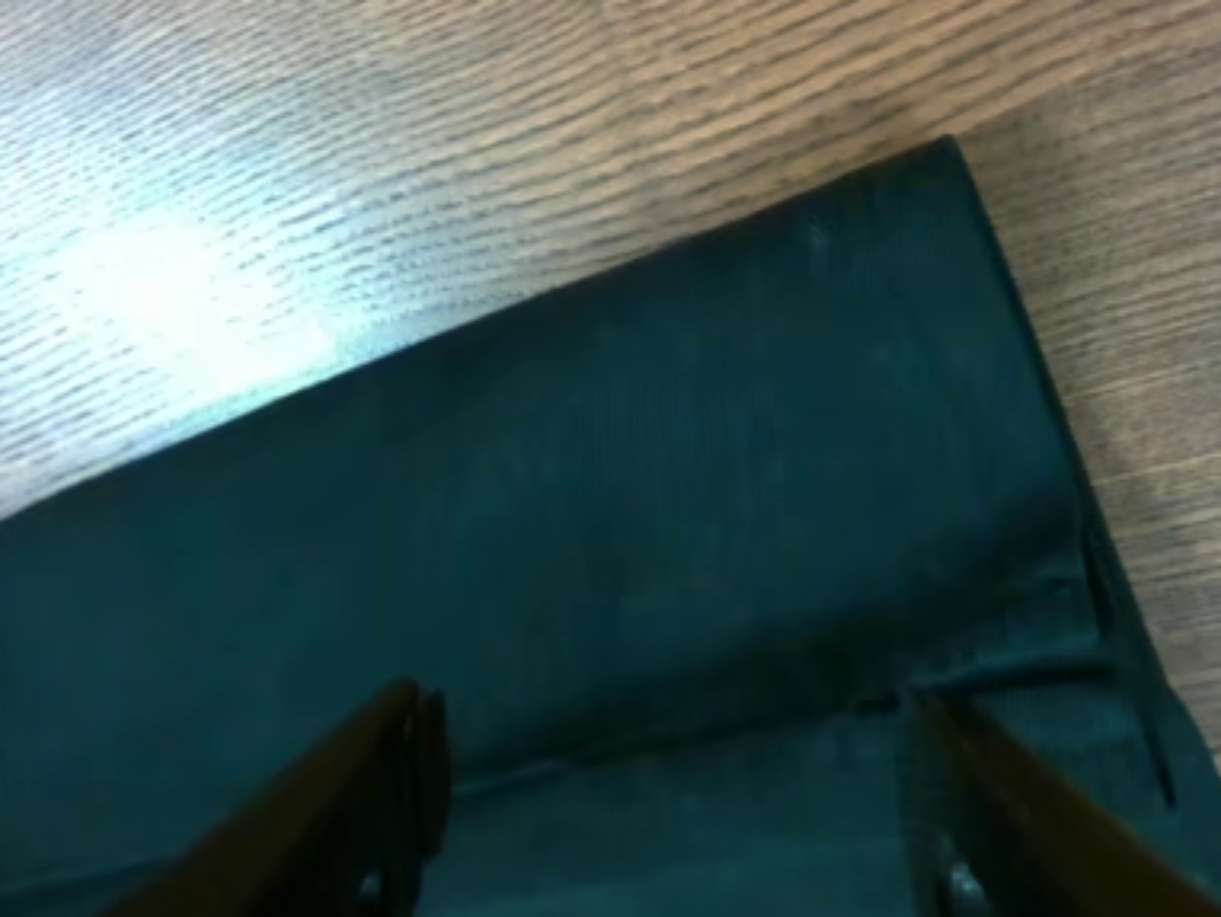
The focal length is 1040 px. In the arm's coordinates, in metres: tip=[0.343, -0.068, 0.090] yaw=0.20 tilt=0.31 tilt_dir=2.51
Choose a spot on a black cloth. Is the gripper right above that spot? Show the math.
Black cloth: pixel (692, 509)
Going straight down, the gripper lands at: (786, 445)
Error right in the image ≈ -0.017 m
Error up in the image ≈ -0.014 m
Image right, in the arm's axes = (cos(yaw), sin(yaw)) = (cos(0.20), sin(0.20)) = (0.980, 0.199)
Image up, in the arm's axes = (-sin(yaw), cos(yaw)) = (-0.199, 0.980)
Move = error right × image right + error up × image up = -0.017 × (0.980, 0.199) + (-0.014) × (-0.199, 0.980) = (-0.014, -0.017) m
Target = tip + move = (0.343, -0.068) + (-0.014, -0.017) = (0.329, -0.085) m
Distance to move = √((-0.014)² + (-0.017)²) = 0.022 m
Lined up (within 0.02 m)? 0.022 ≥ 0.02, so no
